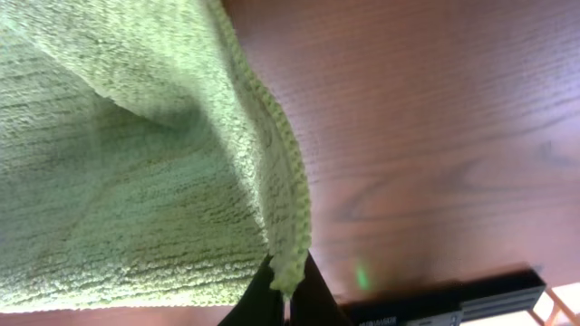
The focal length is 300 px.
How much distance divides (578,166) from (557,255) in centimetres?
15.8

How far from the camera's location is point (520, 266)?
36.3cm

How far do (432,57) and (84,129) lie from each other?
0.222 meters

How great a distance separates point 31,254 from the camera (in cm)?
16.1

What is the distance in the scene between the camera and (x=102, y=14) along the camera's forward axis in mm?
137

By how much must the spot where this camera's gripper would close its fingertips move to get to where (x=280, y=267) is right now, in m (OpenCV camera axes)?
(-0.002, -0.008, -0.020)

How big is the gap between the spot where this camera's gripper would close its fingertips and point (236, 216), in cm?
7.1

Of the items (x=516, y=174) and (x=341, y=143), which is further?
(x=516, y=174)

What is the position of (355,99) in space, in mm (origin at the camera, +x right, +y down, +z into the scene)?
(47, -43, 201)

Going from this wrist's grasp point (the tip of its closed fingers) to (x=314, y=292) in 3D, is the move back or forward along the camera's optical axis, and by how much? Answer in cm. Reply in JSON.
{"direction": "back", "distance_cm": 3.1}

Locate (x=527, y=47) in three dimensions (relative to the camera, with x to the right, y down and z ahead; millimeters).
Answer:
(160, -76, 194)

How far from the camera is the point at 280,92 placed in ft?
0.629

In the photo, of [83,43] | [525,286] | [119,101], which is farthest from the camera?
[525,286]

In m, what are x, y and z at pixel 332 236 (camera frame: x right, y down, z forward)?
(0.043, 0.073, 0.285)

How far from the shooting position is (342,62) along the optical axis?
18.4 cm

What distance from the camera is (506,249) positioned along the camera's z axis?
1.107ft

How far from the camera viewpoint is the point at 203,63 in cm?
15.3

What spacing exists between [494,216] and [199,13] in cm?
32.5

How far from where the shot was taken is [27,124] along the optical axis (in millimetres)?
166

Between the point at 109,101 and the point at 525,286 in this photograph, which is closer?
the point at 109,101

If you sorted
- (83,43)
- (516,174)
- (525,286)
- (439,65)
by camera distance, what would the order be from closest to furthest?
(83,43) < (439,65) < (516,174) < (525,286)

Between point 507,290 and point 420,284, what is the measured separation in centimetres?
10.9

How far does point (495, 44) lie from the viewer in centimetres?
19.0

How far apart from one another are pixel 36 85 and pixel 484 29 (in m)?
0.264

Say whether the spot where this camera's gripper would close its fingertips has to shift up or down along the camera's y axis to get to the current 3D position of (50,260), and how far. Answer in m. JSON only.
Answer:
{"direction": "down", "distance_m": 0.019}

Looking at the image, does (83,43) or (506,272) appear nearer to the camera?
(83,43)

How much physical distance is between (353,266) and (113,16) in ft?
0.985
